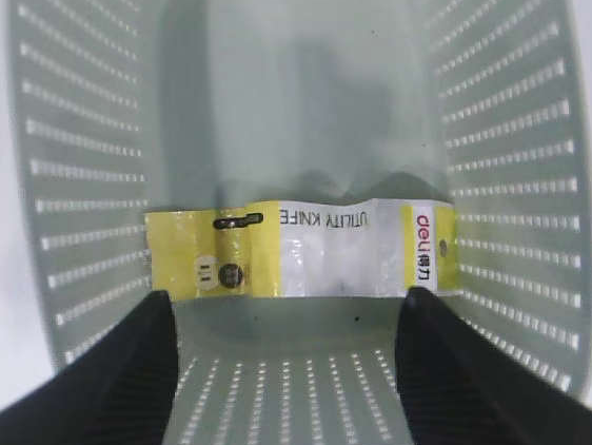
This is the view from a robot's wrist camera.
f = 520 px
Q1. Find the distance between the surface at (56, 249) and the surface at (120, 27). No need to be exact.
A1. 10 cm

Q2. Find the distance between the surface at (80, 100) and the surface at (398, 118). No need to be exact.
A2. 13 cm

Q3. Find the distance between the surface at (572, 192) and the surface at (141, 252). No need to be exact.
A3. 16 cm

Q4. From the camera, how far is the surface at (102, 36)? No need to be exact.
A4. 19 cm

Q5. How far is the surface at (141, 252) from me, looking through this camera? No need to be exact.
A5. 21 cm

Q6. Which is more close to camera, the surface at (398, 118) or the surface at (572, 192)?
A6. the surface at (572, 192)

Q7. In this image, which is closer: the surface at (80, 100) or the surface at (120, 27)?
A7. the surface at (80, 100)

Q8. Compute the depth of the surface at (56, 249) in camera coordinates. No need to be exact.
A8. 15 cm

